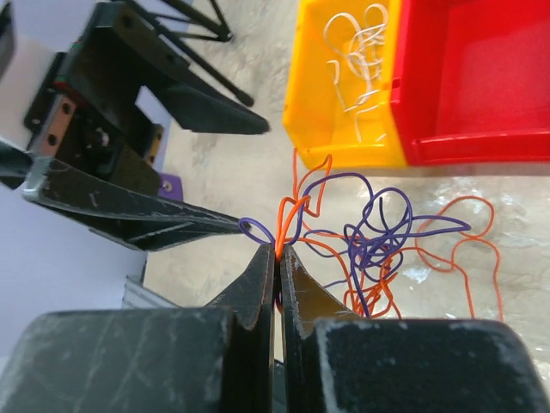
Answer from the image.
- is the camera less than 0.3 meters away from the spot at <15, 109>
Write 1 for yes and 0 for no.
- 1
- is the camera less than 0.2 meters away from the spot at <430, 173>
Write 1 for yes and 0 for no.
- 0
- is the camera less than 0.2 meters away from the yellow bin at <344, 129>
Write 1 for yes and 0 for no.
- 0
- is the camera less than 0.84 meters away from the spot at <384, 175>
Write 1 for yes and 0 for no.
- 1
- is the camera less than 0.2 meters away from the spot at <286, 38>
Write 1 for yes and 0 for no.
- 0
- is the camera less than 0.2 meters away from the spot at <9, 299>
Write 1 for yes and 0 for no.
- 0
